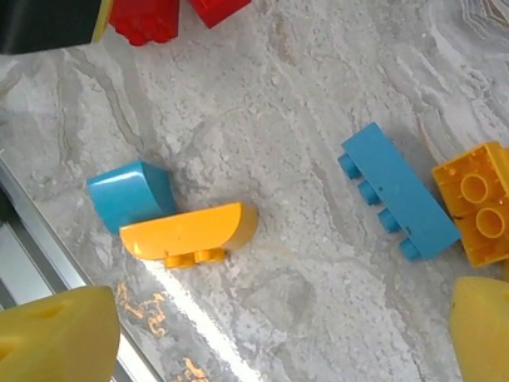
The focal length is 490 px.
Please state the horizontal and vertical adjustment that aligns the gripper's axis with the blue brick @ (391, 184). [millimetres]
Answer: right 50 mm and down 48 mm
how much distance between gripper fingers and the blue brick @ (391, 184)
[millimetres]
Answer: 135 mm
